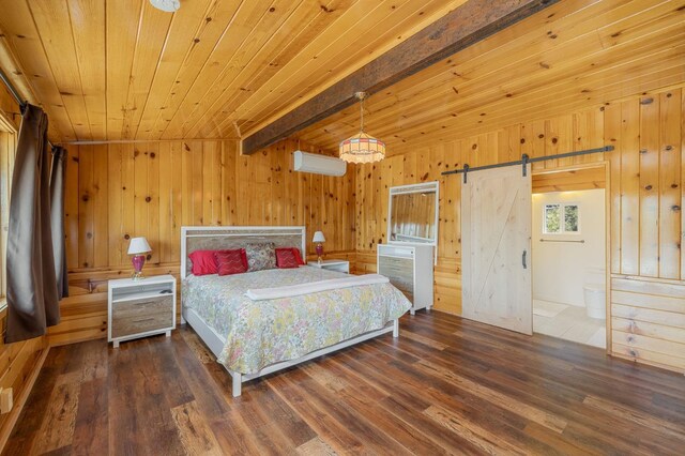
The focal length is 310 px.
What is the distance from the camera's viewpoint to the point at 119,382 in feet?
8.23

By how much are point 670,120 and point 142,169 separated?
5.57m

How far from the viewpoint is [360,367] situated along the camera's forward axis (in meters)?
2.78

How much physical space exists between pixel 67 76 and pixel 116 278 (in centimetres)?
249

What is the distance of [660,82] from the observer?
8.77 ft

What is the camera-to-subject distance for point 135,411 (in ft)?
6.98

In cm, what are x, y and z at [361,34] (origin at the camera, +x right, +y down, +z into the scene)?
(13, -133, 210)

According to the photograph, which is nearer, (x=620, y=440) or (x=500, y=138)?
(x=620, y=440)

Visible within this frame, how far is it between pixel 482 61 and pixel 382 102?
1.10m

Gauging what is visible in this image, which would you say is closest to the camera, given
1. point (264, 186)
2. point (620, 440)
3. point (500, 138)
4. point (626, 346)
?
point (620, 440)

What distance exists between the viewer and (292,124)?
3.30 m

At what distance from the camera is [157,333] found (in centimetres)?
351

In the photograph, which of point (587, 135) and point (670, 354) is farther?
point (587, 135)

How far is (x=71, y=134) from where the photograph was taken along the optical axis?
10.3ft

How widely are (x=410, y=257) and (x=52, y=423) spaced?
393 centimetres

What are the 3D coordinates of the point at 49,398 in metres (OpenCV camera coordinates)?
(-2.17, 1.27, 2.26)

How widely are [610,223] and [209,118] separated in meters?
4.30

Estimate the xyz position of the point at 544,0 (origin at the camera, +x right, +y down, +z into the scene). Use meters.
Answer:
(1.00, -1.12, 1.51)

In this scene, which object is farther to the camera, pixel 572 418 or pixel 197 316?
pixel 197 316

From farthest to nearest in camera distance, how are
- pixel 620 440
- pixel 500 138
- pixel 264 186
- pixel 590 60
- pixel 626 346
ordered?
pixel 264 186
pixel 500 138
pixel 626 346
pixel 590 60
pixel 620 440

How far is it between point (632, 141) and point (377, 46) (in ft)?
8.84

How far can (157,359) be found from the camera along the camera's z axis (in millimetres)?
2945

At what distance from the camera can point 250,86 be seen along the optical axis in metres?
2.61
